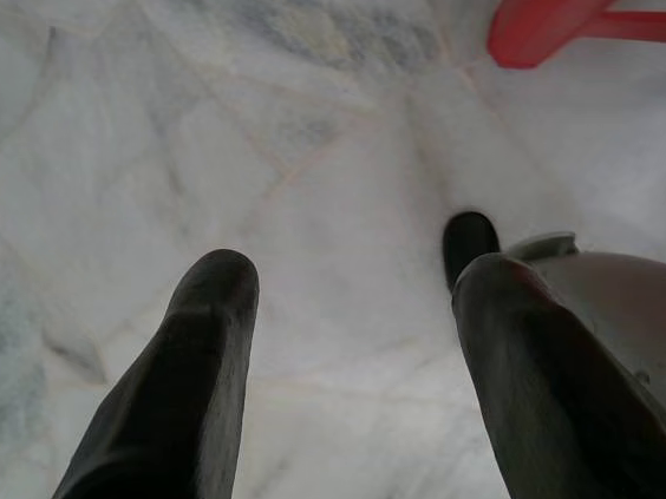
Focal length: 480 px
Question: How far is pixel [648, 174] from where the picture was taken?
Answer: Looks like 580 millimetres.

Question: Can you tell how far pixel [454, 227] is from the camera?
Answer: It's about 613 millimetres away.

Question: Calculate the distance from pixel [275, 198] to pixel [317, 366].
Answer: That's roughly 236 millimetres.

Question: Estimate the camera's range to pixel [275, 198].
Answer: Pixel [275, 198] sits about 642 millimetres away.

